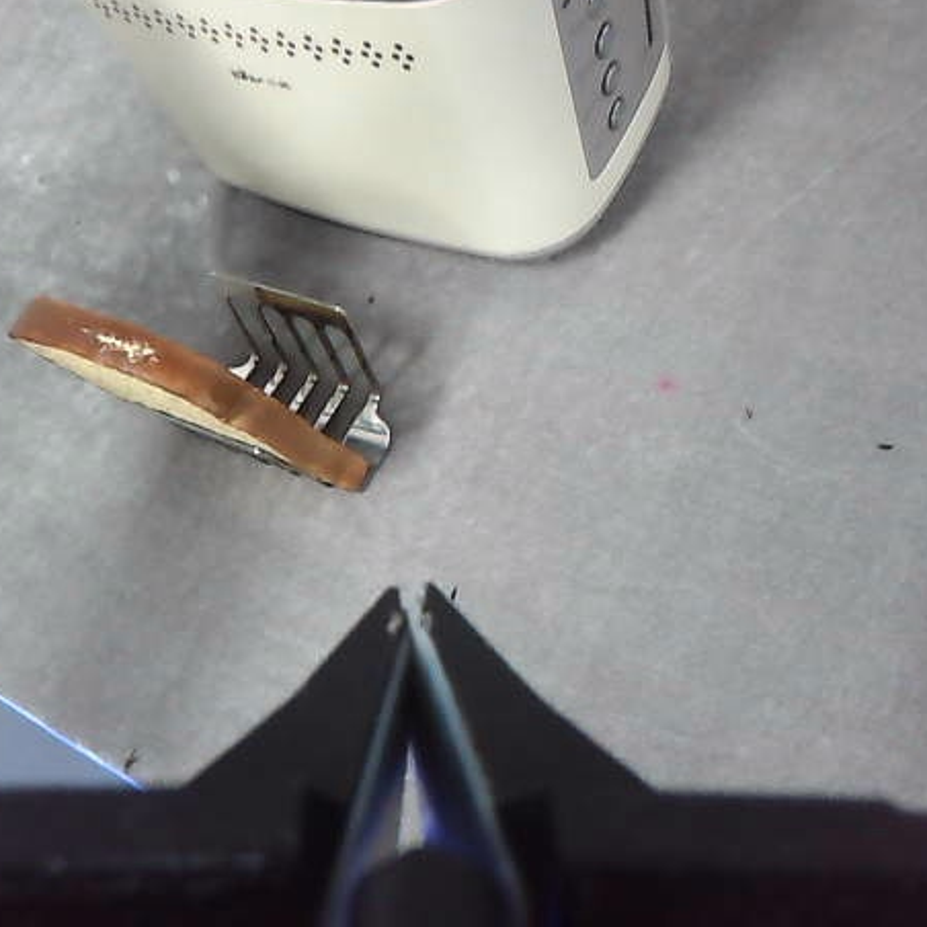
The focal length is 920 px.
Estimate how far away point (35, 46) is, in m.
0.669
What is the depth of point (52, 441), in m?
0.510
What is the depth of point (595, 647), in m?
0.375
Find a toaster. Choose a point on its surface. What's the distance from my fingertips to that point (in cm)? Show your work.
Where the fingertips would meet: at (419, 653), depth ~ 12.3 cm
Toaster: at (448, 95), depth ~ 34.9 cm
Forward = object depth - fingertip depth = 34.9 - 12.3 = 22.6 cm
Right of the fingertips ~ 1.2 cm
Down from the fingertips ~ -15.6 cm
Distance = sqrt(forward**2 + right**2 + down**2) = sqrt(22.6**2 + 1.2**2 + (-15.6)**2) = 27.5 cm
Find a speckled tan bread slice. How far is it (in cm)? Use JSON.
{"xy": [152, 372], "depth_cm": 31.7}
